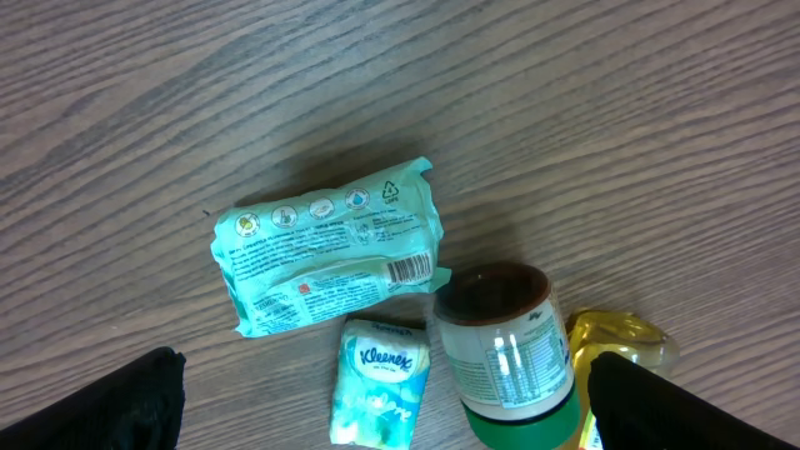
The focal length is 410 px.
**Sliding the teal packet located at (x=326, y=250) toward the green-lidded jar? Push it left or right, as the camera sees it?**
Right

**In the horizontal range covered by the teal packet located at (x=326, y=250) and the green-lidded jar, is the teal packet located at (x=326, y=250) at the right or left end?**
Left

